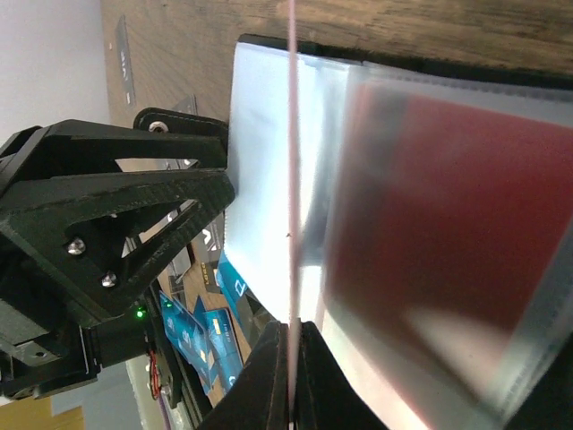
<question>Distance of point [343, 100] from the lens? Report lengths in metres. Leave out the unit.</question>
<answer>0.09</answer>
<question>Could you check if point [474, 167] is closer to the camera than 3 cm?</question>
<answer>No.</answer>
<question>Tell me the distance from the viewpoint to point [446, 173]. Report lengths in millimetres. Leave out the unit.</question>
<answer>72</answer>
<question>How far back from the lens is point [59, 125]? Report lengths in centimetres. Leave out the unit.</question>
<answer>16</answer>
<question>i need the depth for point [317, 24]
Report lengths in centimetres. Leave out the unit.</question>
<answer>11</answer>
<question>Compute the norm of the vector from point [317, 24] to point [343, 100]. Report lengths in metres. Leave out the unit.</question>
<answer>0.04</answer>
